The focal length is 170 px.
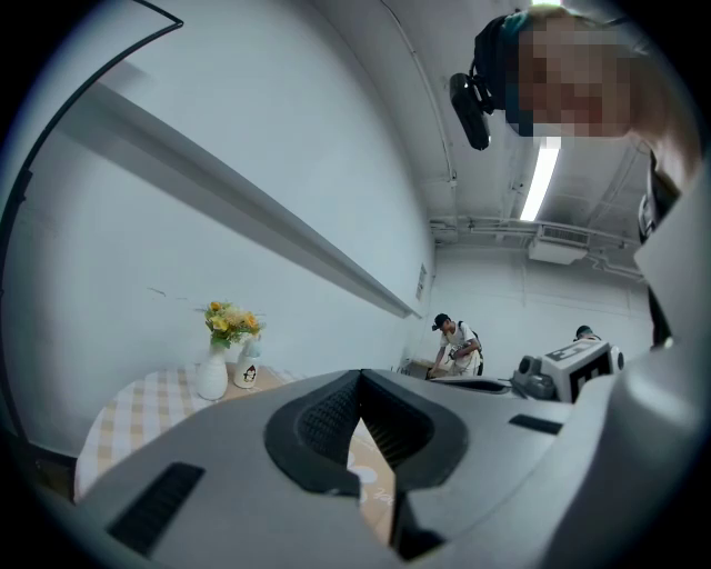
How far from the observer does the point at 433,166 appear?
5.314 feet

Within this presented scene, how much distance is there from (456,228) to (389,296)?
5.882 ft

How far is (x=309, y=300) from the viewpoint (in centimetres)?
97.3

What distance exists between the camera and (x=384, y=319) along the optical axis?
6.010 feet

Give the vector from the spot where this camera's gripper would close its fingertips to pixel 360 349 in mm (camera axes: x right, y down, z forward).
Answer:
(23, 531, 1370)

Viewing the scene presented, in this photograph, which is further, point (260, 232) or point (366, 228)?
point (366, 228)

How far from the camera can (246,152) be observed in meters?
0.449

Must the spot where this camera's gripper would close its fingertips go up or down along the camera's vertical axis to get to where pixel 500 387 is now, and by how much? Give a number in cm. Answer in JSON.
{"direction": "down", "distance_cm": 5.7}

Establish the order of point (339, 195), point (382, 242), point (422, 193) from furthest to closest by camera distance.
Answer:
point (422, 193) > point (382, 242) > point (339, 195)

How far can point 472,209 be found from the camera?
6.925 ft

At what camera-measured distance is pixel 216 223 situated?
0.536 meters

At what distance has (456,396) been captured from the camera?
0.210 feet

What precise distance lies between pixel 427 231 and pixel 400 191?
1135 millimetres

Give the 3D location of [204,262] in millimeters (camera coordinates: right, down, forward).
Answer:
(-595, -90, 524)

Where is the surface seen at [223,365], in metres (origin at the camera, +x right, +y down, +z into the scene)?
(-0.403, 0.241, 0.403)

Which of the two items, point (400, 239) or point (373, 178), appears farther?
point (400, 239)

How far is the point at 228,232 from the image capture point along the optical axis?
22.95 inches

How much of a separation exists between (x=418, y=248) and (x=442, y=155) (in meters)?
1.159

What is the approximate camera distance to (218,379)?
373 millimetres

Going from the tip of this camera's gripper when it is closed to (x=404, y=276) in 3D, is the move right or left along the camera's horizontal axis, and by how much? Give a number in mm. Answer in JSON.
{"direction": "right", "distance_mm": 518}

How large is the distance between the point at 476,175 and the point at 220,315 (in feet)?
8.634

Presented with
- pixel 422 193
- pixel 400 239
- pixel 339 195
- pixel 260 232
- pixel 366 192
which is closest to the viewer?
pixel 260 232

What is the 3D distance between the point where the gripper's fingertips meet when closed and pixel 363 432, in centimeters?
57.2

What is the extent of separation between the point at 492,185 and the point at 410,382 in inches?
104.17

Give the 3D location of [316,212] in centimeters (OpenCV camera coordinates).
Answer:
(-19.8, -35.2, 76.2)

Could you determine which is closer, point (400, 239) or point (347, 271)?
point (347, 271)

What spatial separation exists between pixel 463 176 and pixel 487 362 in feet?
8.985
